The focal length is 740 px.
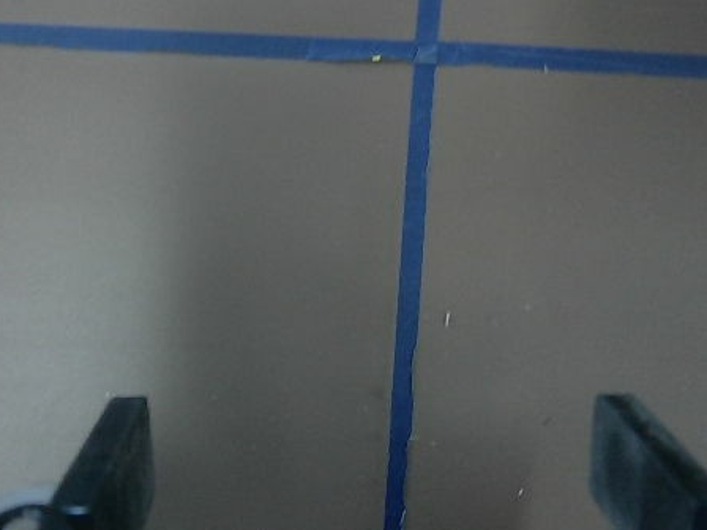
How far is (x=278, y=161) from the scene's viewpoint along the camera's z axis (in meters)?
0.310

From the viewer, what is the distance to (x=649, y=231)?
0.326 m

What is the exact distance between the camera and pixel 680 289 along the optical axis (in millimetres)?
331

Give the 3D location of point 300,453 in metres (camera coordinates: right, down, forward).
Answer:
(-0.023, 0.082, 0.327)

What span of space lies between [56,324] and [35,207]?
50mm

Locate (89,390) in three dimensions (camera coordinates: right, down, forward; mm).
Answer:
(-114, 54, 316)

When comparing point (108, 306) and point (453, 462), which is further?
point (453, 462)

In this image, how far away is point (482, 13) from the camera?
308 millimetres

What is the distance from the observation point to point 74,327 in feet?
1.023

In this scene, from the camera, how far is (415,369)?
12.84 inches

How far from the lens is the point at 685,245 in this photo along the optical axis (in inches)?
12.93

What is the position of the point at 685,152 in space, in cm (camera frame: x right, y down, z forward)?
(14.3, -4.9, 32.3)

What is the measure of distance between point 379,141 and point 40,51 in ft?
0.480

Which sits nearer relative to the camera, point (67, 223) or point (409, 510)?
point (67, 223)

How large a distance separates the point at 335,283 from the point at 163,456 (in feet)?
0.349

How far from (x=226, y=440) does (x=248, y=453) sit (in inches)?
0.44

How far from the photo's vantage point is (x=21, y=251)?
30.6 cm

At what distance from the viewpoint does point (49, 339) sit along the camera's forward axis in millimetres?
312

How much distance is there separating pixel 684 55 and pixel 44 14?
10.63 inches

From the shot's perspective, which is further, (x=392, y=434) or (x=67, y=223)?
(x=392, y=434)

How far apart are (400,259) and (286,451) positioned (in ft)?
0.320
